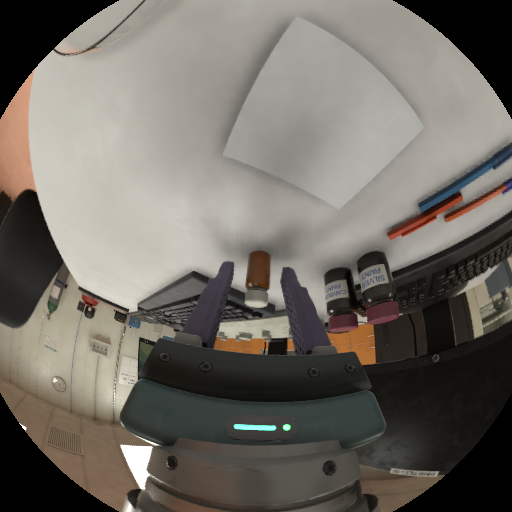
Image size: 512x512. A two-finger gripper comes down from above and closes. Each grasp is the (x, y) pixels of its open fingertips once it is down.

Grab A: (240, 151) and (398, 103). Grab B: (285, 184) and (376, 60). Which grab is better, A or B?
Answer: B

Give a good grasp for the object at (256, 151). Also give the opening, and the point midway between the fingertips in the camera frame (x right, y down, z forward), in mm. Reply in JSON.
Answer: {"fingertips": [[271, 178], [386, 71]], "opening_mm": 90, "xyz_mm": [33, -63, 61]}

